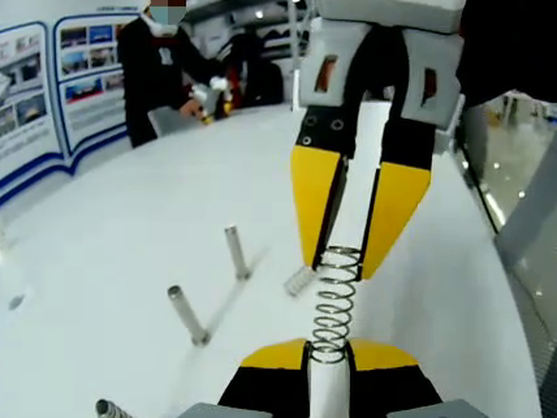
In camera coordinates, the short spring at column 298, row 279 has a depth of 24.4 cm.
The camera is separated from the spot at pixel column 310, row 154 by 10.8 cm.
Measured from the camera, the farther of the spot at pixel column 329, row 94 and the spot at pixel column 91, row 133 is the spot at pixel column 91, row 133.
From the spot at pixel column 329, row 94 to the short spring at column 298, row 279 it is 17.4 cm.
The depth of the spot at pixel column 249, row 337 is 20.3 cm.
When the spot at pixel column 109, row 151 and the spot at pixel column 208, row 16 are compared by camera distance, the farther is the spot at pixel column 208, row 16.
